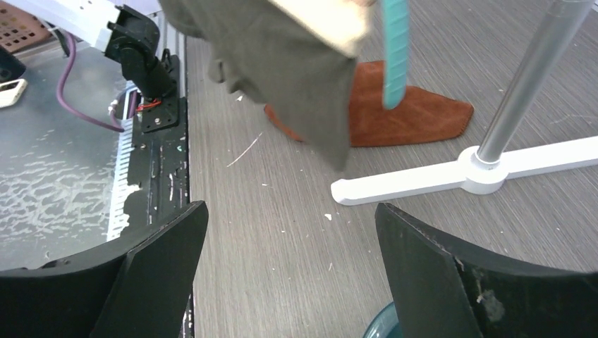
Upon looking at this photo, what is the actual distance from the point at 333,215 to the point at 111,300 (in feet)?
1.118

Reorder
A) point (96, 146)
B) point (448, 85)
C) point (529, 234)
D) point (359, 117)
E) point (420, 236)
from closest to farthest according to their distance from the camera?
point (420, 236) → point (529, 234) → point (359, 117) → point (448, 85) → point (96, 146)

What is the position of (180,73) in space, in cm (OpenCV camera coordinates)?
(-23.4, -20.2, 61.7)

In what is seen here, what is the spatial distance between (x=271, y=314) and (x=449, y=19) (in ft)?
1.885

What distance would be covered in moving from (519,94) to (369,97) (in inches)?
7.62

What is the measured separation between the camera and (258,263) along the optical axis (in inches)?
15.25

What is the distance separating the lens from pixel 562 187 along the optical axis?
36.2cm

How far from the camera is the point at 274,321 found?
0.348 metres

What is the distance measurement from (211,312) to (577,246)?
41.9 cm

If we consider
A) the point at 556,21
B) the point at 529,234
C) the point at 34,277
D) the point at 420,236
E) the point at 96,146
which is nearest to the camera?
the point at 34,277

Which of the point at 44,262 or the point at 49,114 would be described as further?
the point at 49,114

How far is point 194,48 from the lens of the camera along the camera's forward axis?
0.655m

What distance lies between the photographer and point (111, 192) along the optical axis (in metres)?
0.488

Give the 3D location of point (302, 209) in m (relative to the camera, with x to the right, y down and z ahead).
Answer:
(0.009, 0.050, 0.413)

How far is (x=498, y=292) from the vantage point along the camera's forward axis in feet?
0.199

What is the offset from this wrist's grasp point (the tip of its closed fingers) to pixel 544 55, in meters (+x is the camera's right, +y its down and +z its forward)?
(0.197, -0.110, 0.085)

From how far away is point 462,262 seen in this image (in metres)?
0.076

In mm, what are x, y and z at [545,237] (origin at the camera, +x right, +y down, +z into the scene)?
(280, 73, 338)

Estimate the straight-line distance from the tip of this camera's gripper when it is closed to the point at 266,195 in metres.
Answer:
0.289

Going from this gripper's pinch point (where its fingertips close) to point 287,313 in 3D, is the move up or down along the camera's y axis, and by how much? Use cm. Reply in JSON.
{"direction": "down", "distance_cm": 14.4}

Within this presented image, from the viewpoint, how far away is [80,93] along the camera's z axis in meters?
0.647

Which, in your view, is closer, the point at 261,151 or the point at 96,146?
the point at 261,151

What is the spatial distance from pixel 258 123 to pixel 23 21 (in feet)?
2.400

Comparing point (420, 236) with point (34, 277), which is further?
point (420, 236)

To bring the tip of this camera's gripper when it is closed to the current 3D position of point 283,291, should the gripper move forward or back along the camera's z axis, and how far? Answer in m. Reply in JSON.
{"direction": "forward", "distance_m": 0.214}

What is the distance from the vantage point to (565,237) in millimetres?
334

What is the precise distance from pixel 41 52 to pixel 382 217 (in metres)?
0.986
